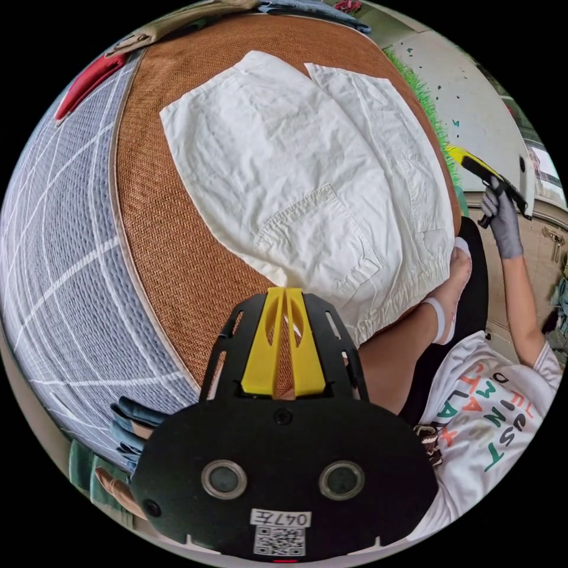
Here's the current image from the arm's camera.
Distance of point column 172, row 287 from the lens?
9.6in
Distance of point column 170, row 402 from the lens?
11.4in
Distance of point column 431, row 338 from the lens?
15.1in
